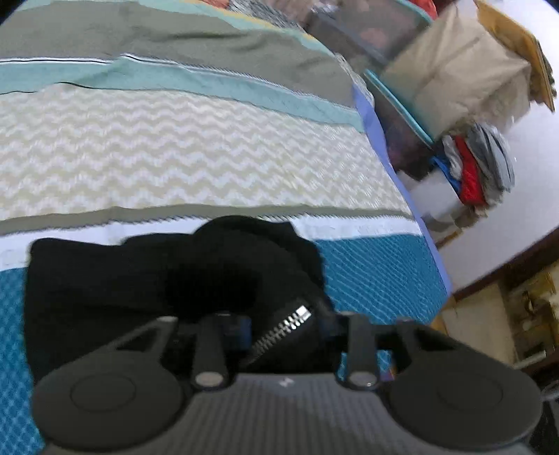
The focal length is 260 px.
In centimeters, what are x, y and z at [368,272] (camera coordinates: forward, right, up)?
(37.6, 12.5, -4.9)

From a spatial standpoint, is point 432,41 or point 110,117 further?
point 432,41

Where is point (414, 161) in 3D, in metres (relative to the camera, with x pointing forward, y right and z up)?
(0.734, 0.414, 0.251)

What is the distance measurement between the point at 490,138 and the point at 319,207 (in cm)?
58.5

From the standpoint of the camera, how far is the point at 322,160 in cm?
47.0

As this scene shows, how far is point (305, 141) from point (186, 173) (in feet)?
0.88

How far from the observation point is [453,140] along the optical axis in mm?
615

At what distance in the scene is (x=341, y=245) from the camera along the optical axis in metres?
0.36

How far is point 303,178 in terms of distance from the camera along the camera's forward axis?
0.40m

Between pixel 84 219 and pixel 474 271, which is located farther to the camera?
pixel 474 271

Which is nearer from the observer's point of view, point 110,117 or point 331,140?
point 110,117

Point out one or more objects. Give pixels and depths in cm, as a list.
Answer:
- striped bedspread (196, 154): 31.1 cm

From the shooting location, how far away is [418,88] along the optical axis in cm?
62.2

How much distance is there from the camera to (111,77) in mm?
295

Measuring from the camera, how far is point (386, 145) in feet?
2.47

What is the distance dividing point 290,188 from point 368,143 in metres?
0.37

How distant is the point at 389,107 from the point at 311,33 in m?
0.63

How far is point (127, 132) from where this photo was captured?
27.3 centimetres
